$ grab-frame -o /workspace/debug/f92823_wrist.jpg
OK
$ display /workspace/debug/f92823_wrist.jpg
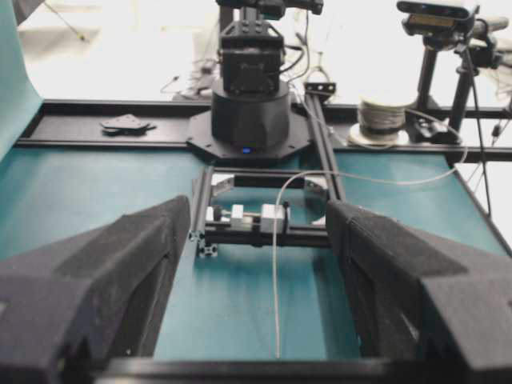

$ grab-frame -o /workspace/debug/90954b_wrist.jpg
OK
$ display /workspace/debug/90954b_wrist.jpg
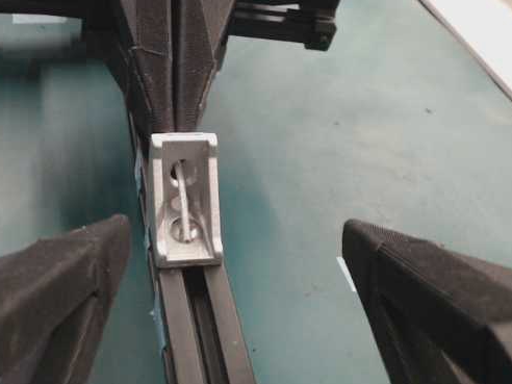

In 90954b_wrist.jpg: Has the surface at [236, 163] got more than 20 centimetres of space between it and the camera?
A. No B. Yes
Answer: B
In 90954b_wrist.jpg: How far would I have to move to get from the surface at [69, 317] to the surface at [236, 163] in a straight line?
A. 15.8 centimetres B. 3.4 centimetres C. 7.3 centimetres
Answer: A
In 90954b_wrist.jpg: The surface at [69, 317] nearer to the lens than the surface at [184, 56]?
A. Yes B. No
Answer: A
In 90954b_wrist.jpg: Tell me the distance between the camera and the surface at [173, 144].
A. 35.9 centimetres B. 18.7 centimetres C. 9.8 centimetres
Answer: B
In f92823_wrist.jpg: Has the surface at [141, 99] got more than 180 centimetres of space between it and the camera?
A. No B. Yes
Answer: A
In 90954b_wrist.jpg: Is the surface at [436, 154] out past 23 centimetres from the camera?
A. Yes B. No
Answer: A
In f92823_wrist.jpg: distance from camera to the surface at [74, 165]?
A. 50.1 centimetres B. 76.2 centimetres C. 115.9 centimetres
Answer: B
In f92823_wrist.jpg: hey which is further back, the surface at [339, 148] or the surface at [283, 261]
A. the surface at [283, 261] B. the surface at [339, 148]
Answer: B
